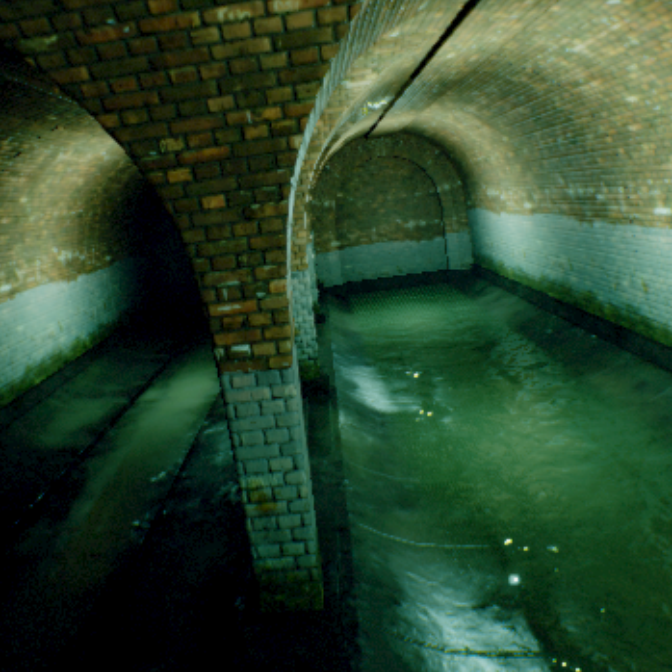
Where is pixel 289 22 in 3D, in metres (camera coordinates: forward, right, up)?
(2.80, -0.22, 1.52)

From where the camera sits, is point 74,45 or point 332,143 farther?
point 332,143

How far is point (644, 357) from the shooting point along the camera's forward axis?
29.8 ft

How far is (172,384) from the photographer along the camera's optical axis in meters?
12.3

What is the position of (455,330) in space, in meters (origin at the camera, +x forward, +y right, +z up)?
(13.88, 2.54, 0.21)

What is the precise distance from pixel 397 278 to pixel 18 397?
464 inches

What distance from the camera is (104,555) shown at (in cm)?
639

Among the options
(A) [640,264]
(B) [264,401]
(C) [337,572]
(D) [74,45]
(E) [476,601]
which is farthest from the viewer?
(A) [640,264]

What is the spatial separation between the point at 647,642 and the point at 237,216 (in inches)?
157

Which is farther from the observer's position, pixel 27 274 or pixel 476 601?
pixel 27 274

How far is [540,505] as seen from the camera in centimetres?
655

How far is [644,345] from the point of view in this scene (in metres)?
9.07

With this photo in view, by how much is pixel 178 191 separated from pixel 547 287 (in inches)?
419

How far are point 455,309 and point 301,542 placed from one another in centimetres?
1194

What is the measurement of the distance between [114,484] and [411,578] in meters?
4.44

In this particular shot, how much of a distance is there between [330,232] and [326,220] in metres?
0.37

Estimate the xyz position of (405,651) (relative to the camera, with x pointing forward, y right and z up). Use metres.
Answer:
(4.35, 0.41, -1.99)

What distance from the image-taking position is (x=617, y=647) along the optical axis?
4.70 metres

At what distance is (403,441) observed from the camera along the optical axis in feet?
26.0

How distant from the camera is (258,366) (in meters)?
3.79

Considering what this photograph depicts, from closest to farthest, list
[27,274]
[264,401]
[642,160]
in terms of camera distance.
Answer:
[264,401] → [642,160] → [27,274]

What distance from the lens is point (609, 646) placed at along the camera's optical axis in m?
4.72

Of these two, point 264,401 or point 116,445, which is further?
point 116,445
